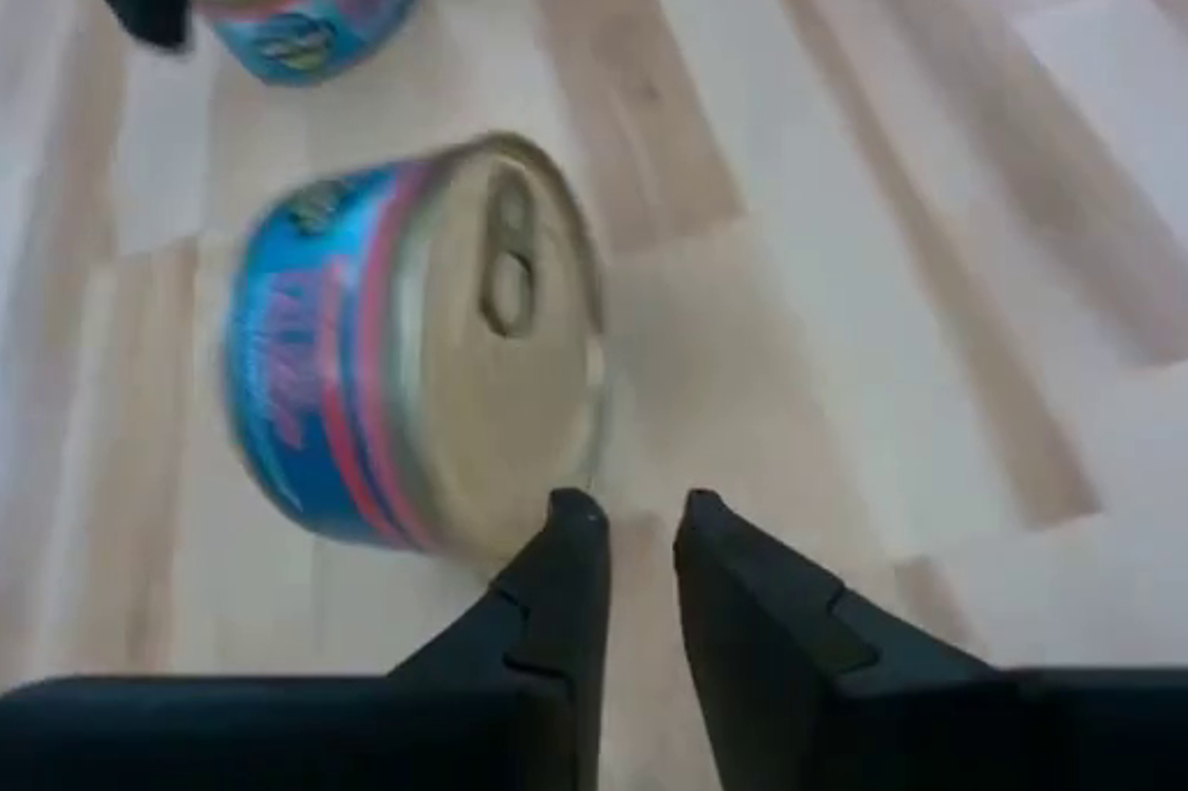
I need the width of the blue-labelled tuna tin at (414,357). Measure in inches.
My estimate is 3.1 in.
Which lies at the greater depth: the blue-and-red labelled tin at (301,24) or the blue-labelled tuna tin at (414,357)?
The blue-and-red labelled tin is the more distant one.
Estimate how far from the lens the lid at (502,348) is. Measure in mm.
Approximately 141 mm.
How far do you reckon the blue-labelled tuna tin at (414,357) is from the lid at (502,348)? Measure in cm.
Around 2.4 cm, point to point.
